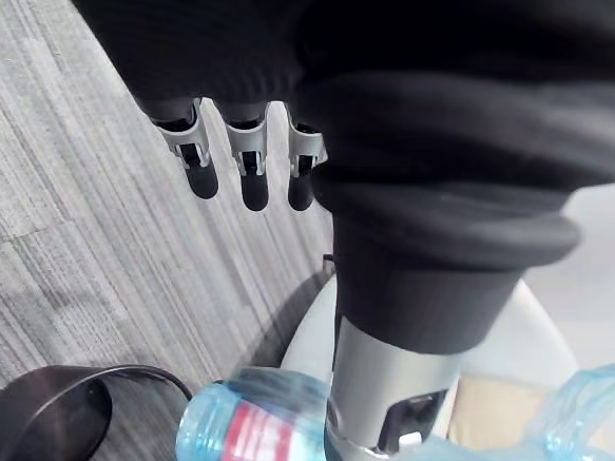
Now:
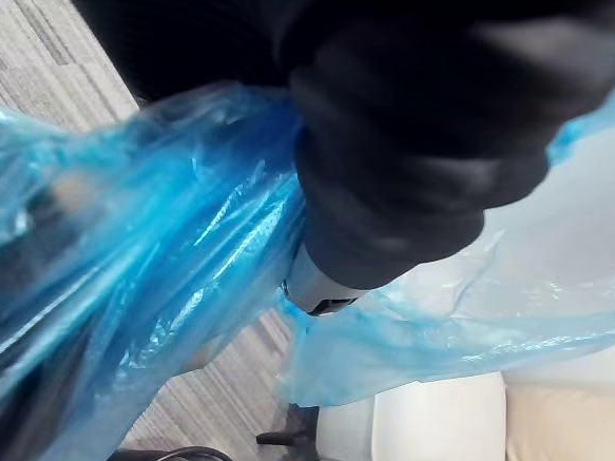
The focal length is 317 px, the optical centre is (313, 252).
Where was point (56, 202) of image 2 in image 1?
out of view
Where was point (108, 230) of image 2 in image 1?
out of view
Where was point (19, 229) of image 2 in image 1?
out of view
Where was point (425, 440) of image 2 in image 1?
hidden
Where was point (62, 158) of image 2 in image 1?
out of view
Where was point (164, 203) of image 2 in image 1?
out of view
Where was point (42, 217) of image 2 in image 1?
out of view
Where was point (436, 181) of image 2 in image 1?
on the gripper
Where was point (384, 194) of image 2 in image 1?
on the gripper
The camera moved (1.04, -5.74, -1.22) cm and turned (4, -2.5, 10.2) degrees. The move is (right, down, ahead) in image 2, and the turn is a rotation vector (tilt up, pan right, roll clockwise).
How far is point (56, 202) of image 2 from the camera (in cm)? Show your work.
Match in image 1: out of view, so can't triangulate
Estimated depth ≈ 9.0 cm
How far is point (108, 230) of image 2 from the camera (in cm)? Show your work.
Match in image 1: out of view, so can't triangulate
Estimated depth ≈ 9.0 cm
